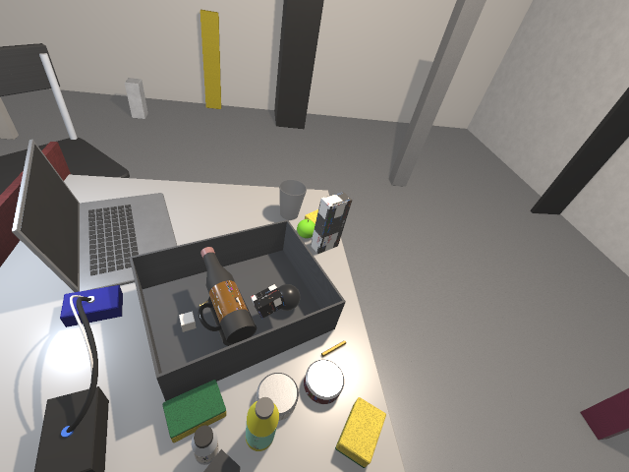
measured depth of the ball at 290,296:
787 mm
measured depth of the spot at 66,387:
622 mm
measured depth of the spot at 194,160:
2349 mm
measured depth of the spot at 162,325:
742 mm
measured depth of the spot at 166,187:
1110 mm
measured depth of the bottle at 204,444:
516 mm
